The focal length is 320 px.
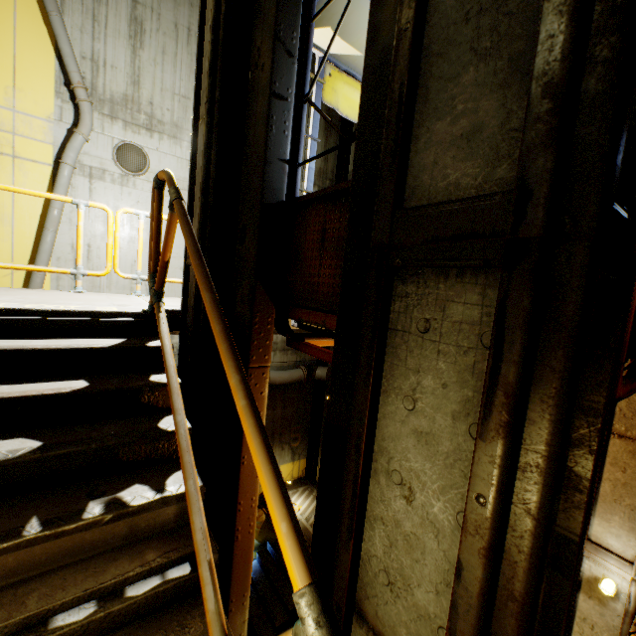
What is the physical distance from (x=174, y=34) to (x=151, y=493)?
1092 cm

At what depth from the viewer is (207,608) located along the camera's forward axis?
61.1 inches

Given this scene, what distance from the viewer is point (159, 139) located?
8422 mm

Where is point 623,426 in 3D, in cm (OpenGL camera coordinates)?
(350, -125, -364)

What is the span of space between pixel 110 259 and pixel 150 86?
6.14 meters

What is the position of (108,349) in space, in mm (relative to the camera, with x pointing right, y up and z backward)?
(-1755, -263, -2668)

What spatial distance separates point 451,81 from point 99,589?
8.99 feet

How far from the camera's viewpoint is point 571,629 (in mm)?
3975

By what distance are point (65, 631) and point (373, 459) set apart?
5.43 ft

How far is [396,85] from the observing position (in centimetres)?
117

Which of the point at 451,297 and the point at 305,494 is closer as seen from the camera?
the point at 451,297

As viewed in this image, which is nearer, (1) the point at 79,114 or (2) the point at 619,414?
(2) the point at 619,414

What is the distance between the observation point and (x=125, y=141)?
26.0 feet

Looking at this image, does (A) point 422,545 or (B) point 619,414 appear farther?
(B) point 619,414

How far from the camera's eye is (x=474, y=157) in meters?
0.99

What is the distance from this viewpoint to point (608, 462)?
3736 millimetres

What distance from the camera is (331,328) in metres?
2.77

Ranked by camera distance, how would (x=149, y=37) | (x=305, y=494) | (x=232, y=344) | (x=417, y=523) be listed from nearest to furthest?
(x=417, y=523), (x=232, y=344), (x=149, y=37), (x=305, y=494)

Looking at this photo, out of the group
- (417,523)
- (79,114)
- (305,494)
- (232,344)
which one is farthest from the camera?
(305,494)

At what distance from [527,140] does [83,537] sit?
264 cm

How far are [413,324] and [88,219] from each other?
924cm

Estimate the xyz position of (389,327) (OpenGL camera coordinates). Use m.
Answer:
(0.28, -0.04, -1.25)

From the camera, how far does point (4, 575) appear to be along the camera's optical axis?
5.18 feet
